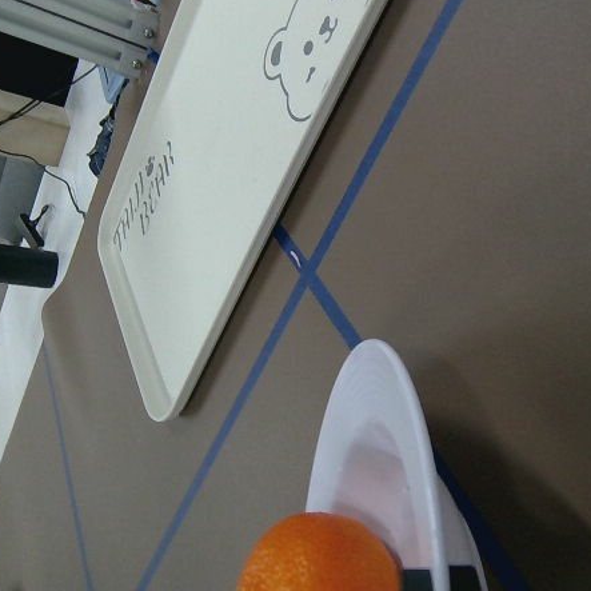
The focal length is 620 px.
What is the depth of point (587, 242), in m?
0.231
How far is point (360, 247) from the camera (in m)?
0.329
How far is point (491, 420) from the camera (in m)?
0.250
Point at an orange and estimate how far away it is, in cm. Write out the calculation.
Position in the image: (312, 551)
Opposite edges: (252, 551), (388, 551)
Size in pixels = 388 − 252 = 136 px
Actual size ≈ 4.4 cm
Depth = focal length × actual size ÷ size in pixels = 620 × 4.4 ÷ 136 = 20.1 cm
